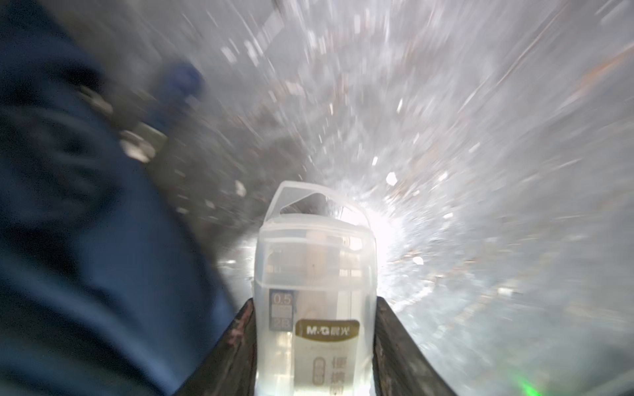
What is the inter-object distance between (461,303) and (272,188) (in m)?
0.151

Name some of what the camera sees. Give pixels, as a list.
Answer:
- bag (68, 240)
- clear plastic stationery case (314, 261)

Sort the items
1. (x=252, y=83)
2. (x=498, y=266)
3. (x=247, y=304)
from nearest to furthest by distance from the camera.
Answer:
(x=247, y=304), (x=252, y=83), (x=498, y=266)

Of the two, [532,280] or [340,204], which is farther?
[532,280]

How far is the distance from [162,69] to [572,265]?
0.285 metres

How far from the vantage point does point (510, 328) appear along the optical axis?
16.8 centimetres

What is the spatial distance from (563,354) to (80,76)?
362mm

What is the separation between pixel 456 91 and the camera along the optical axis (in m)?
0.122

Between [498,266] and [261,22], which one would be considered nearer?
[261,22]

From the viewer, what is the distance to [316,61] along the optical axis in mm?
109

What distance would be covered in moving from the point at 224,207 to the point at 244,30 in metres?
0.081

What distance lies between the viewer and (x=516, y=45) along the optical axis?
0.398 ft

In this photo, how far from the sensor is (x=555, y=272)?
16.2cm

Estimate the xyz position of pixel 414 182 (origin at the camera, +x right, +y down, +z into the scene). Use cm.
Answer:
(5.8, -0.4, 13.1)

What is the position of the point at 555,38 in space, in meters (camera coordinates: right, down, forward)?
(0.134, -0.079, 0.124)

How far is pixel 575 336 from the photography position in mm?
180

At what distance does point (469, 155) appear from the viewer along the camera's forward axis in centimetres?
13.2

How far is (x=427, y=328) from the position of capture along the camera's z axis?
15.7 cm
